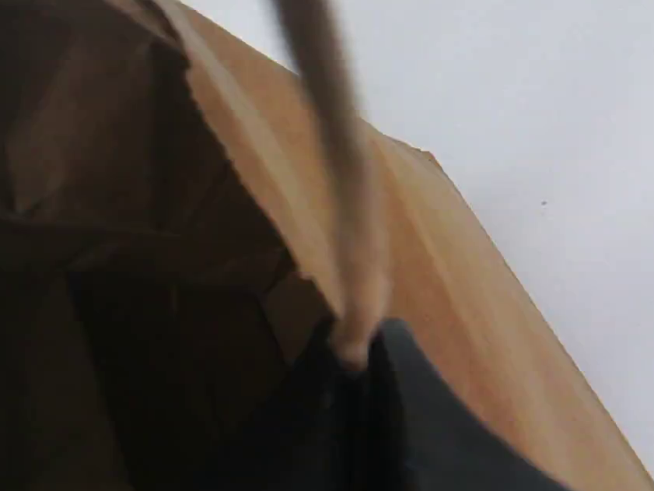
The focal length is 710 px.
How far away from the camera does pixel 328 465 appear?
0.246 feet

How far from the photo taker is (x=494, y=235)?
371mm

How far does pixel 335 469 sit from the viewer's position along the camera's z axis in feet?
0.254

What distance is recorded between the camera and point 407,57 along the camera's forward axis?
41.3cm

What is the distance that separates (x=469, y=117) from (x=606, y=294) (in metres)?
0.120

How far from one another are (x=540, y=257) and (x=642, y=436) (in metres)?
0.094

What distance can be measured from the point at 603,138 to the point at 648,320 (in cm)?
9.3

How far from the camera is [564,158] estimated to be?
359 mm

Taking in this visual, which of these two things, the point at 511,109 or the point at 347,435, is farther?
the point at 511,109

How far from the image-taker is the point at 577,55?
1.194 ft

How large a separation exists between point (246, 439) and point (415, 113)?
1.135 ft

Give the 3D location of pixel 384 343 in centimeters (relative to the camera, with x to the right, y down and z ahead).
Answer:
(0.8, 1.4, 10.5)

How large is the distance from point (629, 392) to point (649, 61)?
163 millimetres

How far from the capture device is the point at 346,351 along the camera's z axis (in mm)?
104

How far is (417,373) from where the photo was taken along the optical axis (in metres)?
0.096

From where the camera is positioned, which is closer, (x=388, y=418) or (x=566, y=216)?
(x=388, y=418)

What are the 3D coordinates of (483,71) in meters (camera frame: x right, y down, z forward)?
(0.087, -0.097, 0.388)

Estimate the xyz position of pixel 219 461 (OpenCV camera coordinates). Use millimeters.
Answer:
(-11, 21, 73)

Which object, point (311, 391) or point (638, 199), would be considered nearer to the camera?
point (311, 391)

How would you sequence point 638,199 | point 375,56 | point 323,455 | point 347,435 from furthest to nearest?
point 375,56 → point 638,199 → point 347,435 → point 323,455

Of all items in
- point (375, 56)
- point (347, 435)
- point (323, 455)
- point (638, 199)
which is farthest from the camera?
point (375, 56)

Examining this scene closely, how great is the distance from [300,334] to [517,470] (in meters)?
0.253

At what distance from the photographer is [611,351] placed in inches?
13.25
